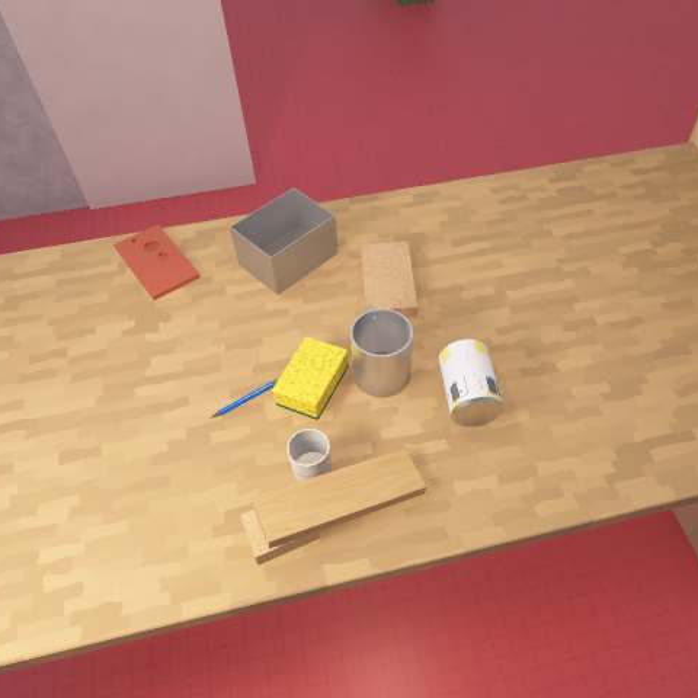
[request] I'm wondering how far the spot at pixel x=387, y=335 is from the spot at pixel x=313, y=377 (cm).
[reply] 13
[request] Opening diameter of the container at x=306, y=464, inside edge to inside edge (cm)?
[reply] 5
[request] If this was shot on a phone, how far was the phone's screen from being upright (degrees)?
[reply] 52
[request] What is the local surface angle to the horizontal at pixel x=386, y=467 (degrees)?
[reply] 10
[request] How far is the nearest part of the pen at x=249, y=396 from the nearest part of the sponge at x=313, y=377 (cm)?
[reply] 1
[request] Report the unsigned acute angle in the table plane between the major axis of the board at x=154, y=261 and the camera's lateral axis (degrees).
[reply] 54
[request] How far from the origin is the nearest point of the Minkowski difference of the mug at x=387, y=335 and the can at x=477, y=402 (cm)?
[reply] 4
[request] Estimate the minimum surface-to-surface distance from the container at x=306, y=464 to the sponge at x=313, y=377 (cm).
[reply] 5
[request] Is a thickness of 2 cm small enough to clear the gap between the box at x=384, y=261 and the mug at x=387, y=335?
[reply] yes
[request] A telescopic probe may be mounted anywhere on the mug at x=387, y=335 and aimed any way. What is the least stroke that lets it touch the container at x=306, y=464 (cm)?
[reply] 12
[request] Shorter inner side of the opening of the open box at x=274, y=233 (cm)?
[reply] 10
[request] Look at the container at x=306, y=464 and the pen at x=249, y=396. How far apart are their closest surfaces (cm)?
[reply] 12
